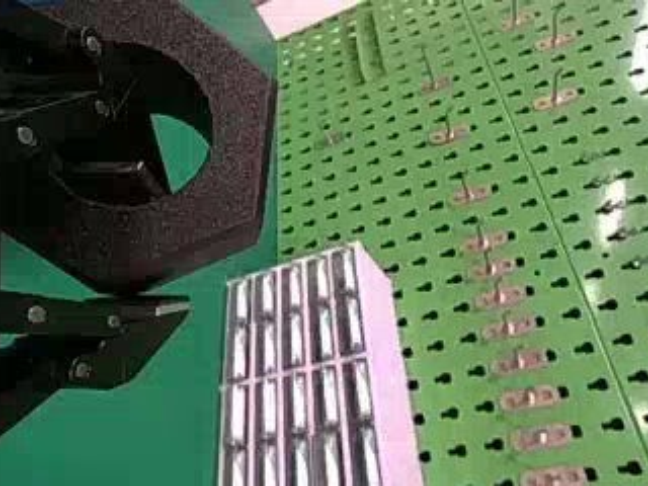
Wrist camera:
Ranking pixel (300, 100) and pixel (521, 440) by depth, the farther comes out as pixel (300, 100).
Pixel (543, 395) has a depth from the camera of 21.8 inches.
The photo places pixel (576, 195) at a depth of 26.1 inches.
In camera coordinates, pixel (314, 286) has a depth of 24.6 inches.
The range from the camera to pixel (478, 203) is 28.8 inches.
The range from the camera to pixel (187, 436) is 20.8 inches.
